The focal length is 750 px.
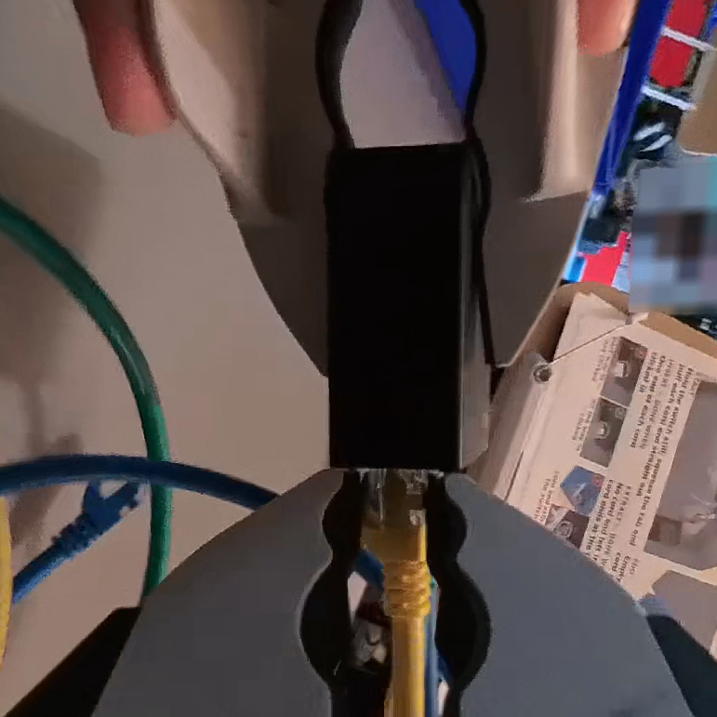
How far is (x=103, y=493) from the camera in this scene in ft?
0.719

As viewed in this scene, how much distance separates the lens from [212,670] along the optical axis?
80mm

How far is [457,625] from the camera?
0.311 feet

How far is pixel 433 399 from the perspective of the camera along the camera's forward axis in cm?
12.9

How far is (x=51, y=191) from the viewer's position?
19.9 cm

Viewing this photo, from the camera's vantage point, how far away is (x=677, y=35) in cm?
198.3

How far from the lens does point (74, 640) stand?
0.245 m
